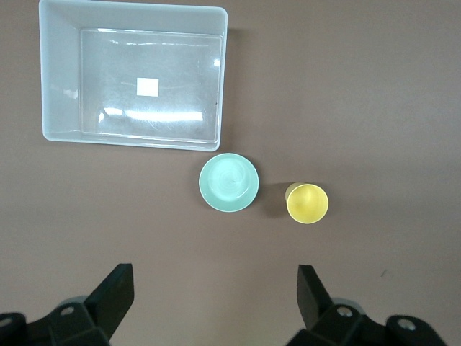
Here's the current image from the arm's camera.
depth at the cup at (306, 200) - 0.56 m
the cup at (306, 200) width across - 0.08 m
